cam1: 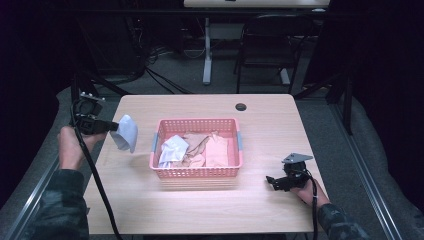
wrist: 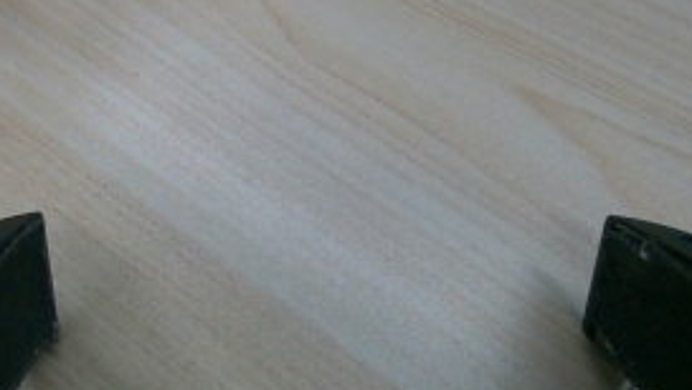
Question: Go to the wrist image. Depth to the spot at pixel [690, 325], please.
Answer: 7.2 cm

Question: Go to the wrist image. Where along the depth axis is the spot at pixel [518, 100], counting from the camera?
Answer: 12.6 cm

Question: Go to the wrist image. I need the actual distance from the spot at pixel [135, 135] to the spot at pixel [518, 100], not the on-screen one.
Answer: 8.3 cm

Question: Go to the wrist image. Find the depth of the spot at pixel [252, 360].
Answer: 9.4 cm

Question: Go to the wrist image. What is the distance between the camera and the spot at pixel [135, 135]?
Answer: 11.2 cm

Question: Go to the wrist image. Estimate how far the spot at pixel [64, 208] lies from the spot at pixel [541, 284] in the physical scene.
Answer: 9.2 cm

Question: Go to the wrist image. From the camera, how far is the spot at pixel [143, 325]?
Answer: 9.4 cm

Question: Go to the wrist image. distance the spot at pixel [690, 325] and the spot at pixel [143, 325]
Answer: 8.1 cm

